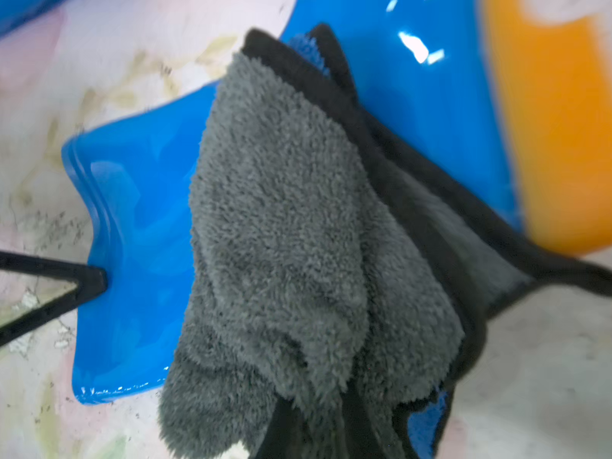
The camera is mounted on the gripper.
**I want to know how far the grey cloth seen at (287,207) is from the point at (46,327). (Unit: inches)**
about 9.9 inches

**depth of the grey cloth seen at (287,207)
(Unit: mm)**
about 82 millimetres

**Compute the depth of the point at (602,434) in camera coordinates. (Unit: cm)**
about 10.7 centimetres

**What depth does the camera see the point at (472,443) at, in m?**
about 0.121 metres

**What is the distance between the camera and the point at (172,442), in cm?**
about 9.6 centimetres

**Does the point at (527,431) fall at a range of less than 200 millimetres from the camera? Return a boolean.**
true

